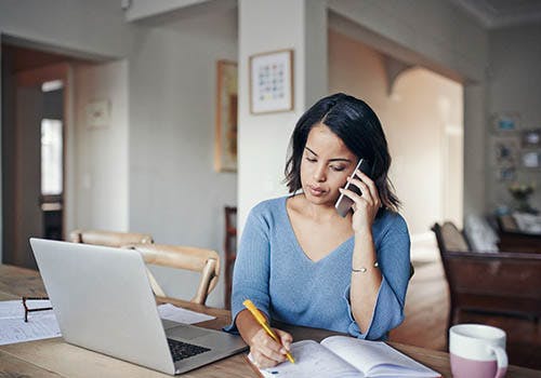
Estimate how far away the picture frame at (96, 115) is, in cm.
423.4
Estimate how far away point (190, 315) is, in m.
1.41
